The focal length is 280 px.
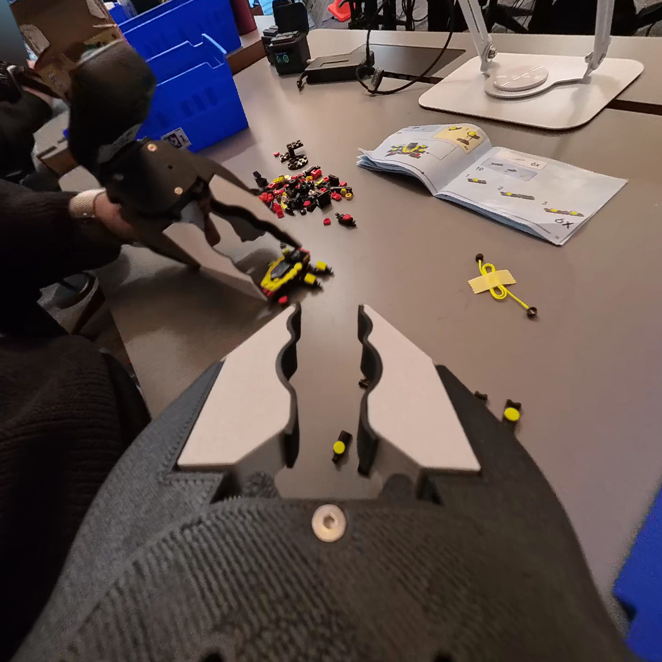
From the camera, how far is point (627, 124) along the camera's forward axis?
0.30 meters

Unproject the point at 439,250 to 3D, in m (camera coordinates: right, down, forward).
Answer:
(0.105, -0.078, 0.269)

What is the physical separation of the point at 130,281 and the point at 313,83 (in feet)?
1.73

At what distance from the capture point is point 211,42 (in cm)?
50.2

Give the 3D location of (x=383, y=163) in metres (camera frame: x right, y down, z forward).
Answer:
(0.064, -0.203, 0.337)

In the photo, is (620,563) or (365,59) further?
(365,59)

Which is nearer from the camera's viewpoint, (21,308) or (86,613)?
(86,613)

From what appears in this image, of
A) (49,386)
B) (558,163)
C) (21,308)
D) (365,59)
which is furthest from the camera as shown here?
(365,59)

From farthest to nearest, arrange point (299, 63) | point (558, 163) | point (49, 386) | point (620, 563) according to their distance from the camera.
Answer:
point (299, 63) > point (558, 163) > point (49, 386) > point (620, 563)

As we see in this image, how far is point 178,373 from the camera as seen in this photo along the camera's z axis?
26.7 cm

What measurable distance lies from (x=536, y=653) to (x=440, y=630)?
1.2 centimetres

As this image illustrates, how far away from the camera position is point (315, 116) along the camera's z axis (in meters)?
0.48

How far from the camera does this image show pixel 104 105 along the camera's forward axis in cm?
16.3

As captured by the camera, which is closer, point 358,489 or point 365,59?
point 358,489

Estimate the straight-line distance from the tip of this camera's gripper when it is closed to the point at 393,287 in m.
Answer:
0.12

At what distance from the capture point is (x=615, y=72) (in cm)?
34.1

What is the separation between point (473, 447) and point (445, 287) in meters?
0.20

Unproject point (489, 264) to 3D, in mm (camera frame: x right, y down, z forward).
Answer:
(140, -58, 245)

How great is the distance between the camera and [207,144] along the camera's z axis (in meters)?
0.52

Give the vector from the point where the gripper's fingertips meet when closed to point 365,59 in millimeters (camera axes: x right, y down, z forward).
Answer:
(64, -484, 356)

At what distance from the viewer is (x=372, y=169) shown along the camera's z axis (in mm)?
359

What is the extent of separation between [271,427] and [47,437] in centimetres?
21.3

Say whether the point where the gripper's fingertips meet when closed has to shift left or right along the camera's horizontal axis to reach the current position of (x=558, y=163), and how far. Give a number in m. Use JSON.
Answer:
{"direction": "right", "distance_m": 0.234}

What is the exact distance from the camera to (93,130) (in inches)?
7.26

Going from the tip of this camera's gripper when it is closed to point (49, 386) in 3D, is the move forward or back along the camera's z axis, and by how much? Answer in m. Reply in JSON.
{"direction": "forward", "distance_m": 0.061}

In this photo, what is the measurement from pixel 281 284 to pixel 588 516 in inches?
10.48

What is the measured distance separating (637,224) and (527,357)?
16.2cm
